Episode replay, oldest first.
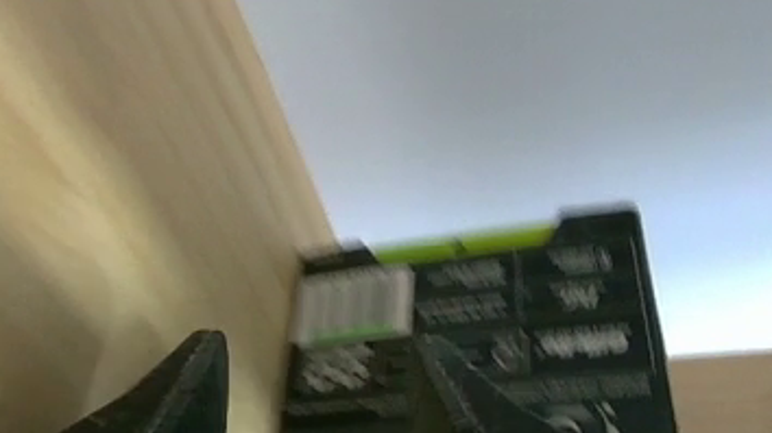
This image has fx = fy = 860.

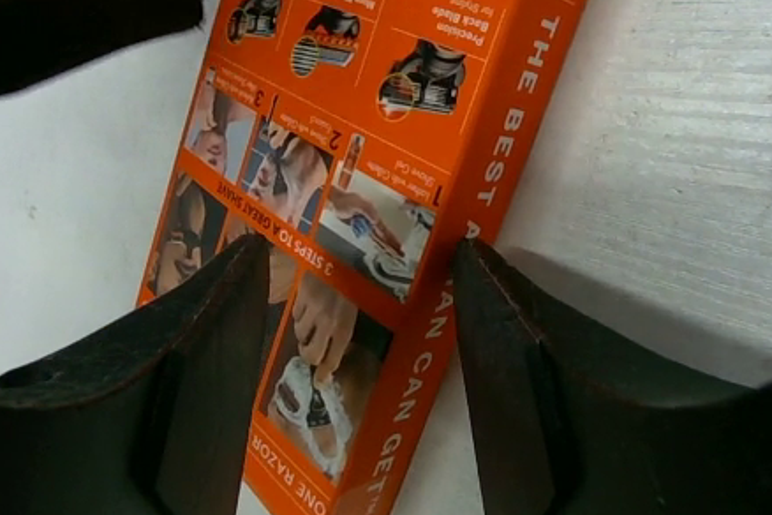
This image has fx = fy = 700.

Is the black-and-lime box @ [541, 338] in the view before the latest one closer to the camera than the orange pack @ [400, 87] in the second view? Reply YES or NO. NO
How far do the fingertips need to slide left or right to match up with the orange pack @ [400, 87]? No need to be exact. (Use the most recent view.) Right by 0.01 metres
